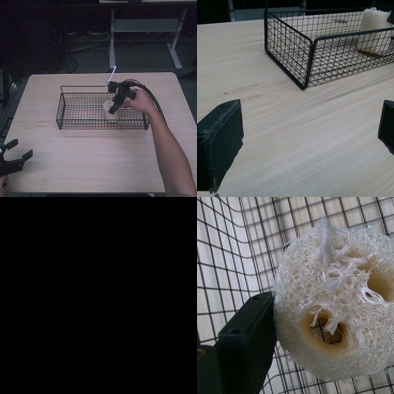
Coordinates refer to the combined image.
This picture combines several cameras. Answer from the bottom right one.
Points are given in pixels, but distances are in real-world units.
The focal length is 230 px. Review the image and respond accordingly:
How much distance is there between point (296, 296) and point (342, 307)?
0.057ft

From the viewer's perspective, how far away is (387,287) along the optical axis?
3.35 inches

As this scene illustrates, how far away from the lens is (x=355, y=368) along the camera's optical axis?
0.084m

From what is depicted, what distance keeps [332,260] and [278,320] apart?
0.101 ft

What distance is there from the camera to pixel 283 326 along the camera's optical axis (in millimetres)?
91

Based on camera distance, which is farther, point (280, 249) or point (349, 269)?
point (280, 249)

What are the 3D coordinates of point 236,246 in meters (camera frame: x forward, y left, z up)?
(0.192, 0.047, 0.039)

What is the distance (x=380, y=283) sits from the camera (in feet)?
0.281

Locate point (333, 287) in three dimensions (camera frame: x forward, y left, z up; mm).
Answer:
(83, -14, 3)

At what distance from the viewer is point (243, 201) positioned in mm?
191

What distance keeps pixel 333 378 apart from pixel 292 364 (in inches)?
3.79

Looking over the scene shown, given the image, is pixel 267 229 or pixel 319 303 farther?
pixel 267 229

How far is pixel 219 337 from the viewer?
70 millimetres

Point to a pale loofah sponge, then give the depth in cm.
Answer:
(348, 304), 8.3 cm

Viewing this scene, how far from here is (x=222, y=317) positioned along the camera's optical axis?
19.4cm

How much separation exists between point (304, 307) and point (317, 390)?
4.38 inches

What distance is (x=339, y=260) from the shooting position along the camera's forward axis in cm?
8.4

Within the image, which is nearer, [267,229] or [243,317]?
[243,317]
